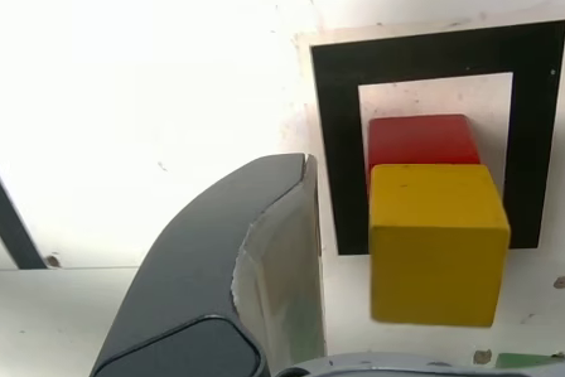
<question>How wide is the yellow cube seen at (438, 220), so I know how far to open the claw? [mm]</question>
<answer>39 mm</answer>
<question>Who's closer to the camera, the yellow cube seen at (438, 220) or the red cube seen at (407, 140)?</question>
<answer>the yellow cube</answer>
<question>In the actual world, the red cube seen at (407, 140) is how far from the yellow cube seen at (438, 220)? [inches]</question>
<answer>2 in</answer>
